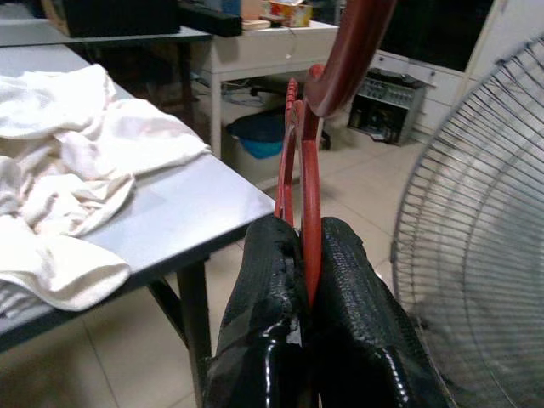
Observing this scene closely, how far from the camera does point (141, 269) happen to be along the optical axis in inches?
9.97

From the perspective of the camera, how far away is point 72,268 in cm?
21.3

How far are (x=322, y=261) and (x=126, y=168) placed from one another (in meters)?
0.282

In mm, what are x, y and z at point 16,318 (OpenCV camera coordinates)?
(-153, 71, 207)

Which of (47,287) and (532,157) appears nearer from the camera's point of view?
(47,287)

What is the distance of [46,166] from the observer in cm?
28.0

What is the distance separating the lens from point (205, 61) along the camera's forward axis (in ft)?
3.310

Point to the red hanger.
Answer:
[304, 183]

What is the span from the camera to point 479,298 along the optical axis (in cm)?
29.6

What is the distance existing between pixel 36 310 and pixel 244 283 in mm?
210

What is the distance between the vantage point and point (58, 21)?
2.728ft

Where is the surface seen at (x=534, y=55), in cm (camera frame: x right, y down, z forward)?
(20.9, -11.5, 27.2)

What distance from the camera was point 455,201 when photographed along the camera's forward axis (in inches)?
12.27

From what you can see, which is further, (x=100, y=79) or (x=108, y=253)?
(x=100, y=79)

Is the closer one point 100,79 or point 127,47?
point 100,79

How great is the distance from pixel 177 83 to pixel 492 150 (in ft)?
3.276

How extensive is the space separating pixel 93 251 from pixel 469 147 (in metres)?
0.319

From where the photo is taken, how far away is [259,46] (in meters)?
1.061
